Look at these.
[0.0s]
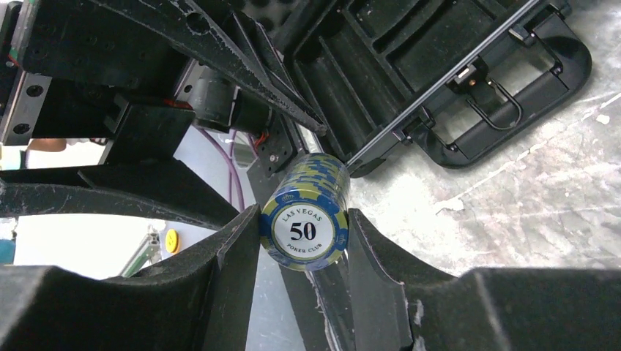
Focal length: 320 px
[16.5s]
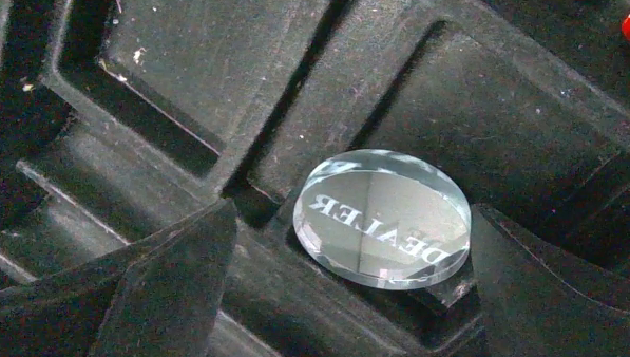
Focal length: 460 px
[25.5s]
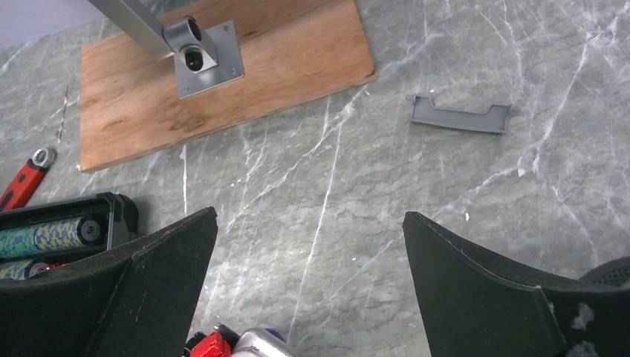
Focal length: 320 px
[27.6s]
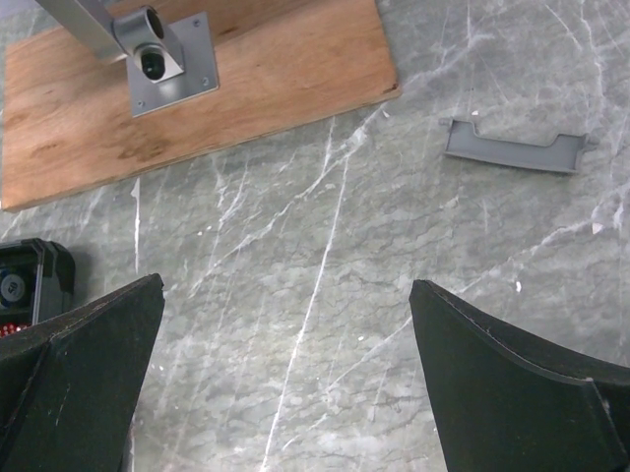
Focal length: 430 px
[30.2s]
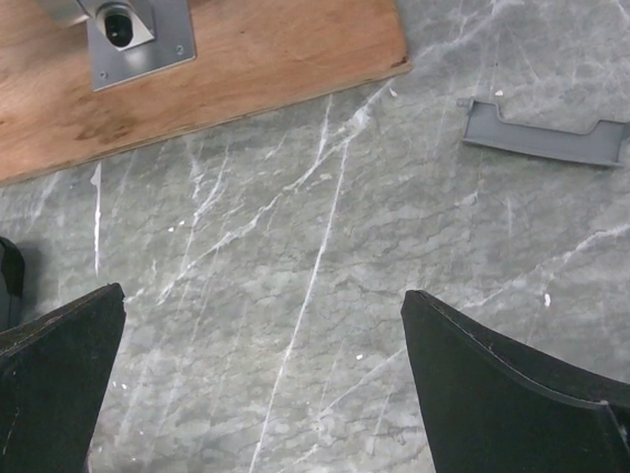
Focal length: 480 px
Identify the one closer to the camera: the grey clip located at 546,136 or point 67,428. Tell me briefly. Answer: Point 67,428 is nearer the lens.
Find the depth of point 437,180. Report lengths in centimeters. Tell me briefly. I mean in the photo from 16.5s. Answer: I'd say 13.3 cm.
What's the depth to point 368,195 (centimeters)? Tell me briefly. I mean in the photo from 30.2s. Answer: Around 36.5 cm.
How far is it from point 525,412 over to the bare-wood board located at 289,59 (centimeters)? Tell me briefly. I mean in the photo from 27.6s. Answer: ~40.6 cm
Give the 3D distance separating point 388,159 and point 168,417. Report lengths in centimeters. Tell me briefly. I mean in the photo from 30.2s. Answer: About 25.5 cm, straight-line.
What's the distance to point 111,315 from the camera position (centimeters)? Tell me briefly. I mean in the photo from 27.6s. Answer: About 10.8 cm from the camera.
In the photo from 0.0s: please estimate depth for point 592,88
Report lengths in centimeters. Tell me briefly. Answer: I'd say 24.0 cm.
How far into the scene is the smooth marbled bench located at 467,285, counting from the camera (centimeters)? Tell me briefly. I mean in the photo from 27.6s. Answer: Its depth is about 34.5 cm.
